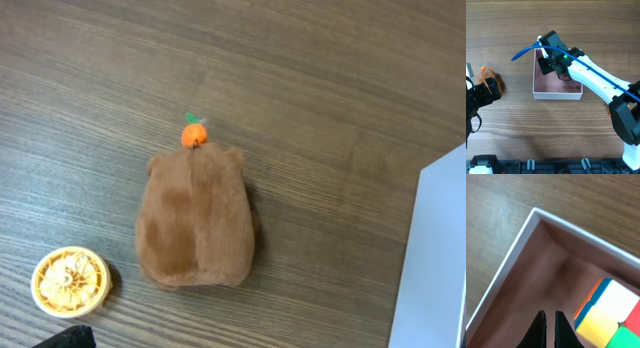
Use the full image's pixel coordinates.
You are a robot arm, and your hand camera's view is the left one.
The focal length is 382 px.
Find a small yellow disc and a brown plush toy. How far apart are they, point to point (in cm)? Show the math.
Small yellow disc: pixel (71, 281), depth ≈ 27.1 cm
Brown plush toy: pixel (195, 216), depth ≈ 24.9 cm
Gap across the image ≈ 10.5 cm
Depth gap = 27.1 - 24.9 = 2.2 cm
Straight-line distance = √(gap across the image² + depth gap²) = √(10.5² + 2.2²) = 10.7 cm
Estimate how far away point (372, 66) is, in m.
0.41
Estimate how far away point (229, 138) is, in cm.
35.4
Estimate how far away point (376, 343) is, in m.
0.33
